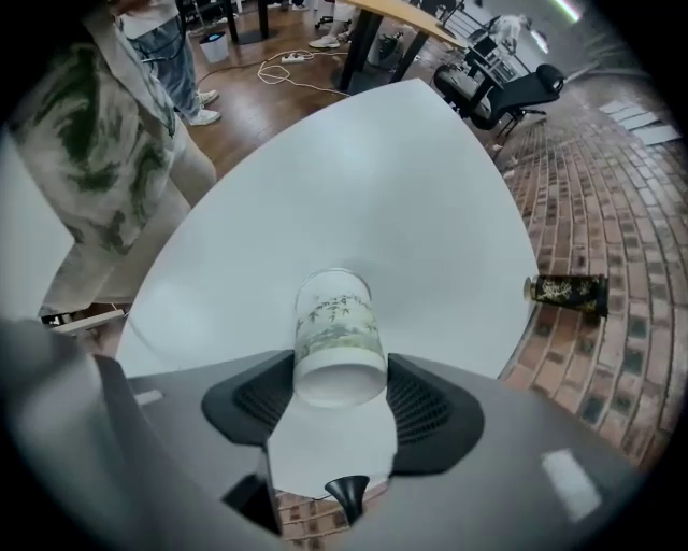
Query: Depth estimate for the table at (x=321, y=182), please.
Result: About 16.2 centimetres.
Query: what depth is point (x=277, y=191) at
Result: About 15.3 centimetres.
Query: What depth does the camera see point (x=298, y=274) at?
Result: About 16.2 centimetres.
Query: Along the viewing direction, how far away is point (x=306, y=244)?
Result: About 16.2 centimetres.
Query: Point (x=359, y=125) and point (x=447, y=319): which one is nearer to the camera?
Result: Point (x=359, y=125).
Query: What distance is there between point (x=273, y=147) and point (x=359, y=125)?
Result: About 11.3 centimetres.
